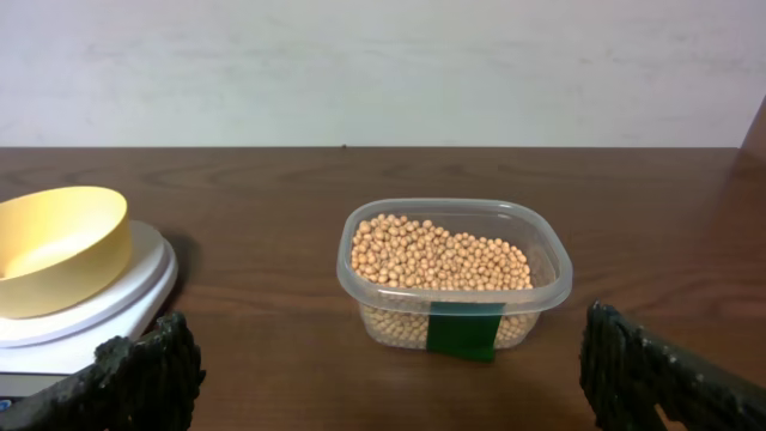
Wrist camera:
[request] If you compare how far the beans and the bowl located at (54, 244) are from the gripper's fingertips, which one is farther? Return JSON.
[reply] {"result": "bowl"}
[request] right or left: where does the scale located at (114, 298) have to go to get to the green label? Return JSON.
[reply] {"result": "right"}
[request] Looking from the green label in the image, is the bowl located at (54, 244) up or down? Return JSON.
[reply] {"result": "up"}
